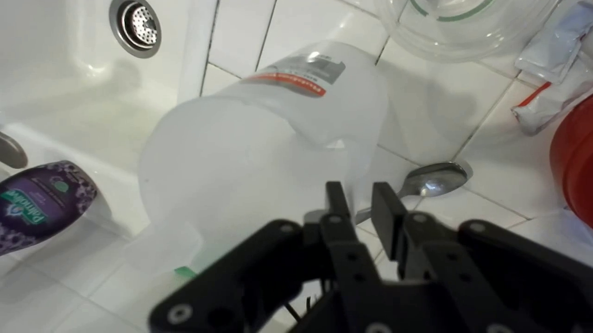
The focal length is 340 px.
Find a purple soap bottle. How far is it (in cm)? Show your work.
Pixel: (42, 204)
Endpoints: (31, 168), (52, 235)
Size in the image = sqrt((52 - 31)^2 + (235 - 168)^2) = 70 px
Actual size: about 10.5 cm
Depth = focal length * actual size / size in the image = 340 * 10.5 / 70 = 51.0 cm
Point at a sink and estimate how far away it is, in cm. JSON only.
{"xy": [93, 102], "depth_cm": 65.3}
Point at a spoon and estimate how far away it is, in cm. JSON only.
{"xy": [436, 178], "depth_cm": 33.2}
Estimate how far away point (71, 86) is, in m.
0.663
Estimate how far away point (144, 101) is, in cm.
68.1
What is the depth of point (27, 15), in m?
0.576
